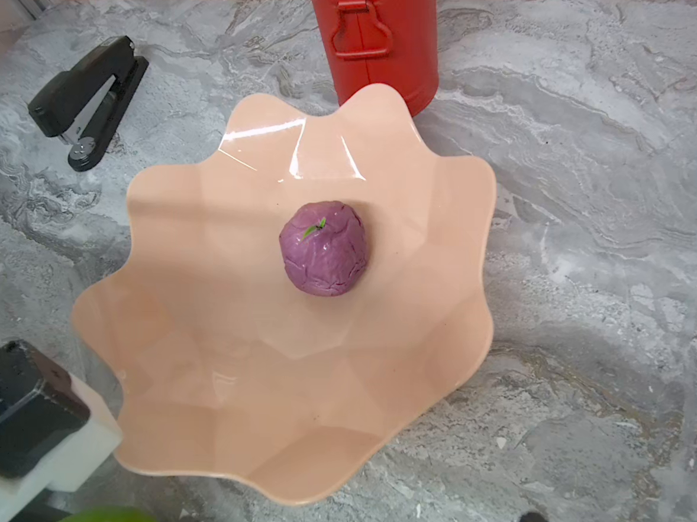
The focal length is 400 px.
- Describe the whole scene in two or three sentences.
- A peach-coloured bowl with a wavy rim sits on a grey marbled surface, with a round, wrinkled purple object bearing a small green mark inside it. A black stapler lies at the upper left, and a red container stands behind the bowl. Part of a black and white object shows at the lower left edge.
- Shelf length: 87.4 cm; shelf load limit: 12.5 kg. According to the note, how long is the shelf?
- The shelf is 87.4 cm long.
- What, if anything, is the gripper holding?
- Nothing that can be seen
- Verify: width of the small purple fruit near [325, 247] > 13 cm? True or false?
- false
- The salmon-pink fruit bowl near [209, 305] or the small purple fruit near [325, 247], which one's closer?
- the small purple fruit
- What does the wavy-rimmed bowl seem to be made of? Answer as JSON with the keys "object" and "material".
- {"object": "wavy-rimmed bowl", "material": "plastic"}
